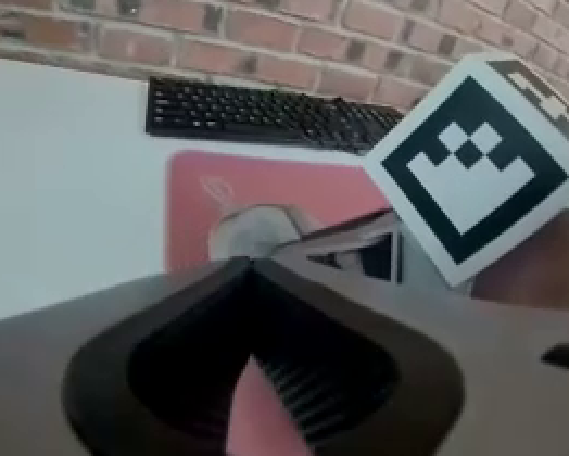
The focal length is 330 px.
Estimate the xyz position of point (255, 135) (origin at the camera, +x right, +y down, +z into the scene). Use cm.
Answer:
(-3.4, -10.8, 37.9)

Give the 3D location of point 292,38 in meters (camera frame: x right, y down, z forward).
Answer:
(0.016, -0.284, 0.438)

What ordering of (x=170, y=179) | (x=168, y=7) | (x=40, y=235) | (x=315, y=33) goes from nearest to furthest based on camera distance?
(x=40, y=235) → (x=170, y=179) → (x=168, y=7) → (x=315, y=33)

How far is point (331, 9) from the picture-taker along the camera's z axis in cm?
41.9

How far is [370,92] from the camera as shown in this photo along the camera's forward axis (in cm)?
55.9

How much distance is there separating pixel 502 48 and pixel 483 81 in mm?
702

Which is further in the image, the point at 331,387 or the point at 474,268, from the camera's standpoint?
the point at 474,268

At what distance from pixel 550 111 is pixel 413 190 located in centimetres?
6.0

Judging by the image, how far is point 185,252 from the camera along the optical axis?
0.255 meters

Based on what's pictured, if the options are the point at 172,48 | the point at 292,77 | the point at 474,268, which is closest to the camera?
the point at 474,268

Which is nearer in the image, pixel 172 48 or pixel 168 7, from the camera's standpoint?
pixel 168 7

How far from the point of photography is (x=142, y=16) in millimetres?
351

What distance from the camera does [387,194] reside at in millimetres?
137

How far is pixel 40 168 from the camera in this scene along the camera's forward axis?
248 mm

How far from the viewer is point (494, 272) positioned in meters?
0.126

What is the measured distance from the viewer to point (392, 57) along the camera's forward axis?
517 mm

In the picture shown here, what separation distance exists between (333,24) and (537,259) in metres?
0.459

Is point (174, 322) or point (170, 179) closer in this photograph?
point (174, 322)

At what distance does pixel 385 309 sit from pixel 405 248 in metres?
0.059

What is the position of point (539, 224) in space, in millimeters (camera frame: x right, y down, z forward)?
(86, 5, 102)

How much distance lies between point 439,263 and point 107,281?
0.200 metres

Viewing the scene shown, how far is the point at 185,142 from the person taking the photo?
348 millimetres

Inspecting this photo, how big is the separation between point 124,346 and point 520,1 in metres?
0.831
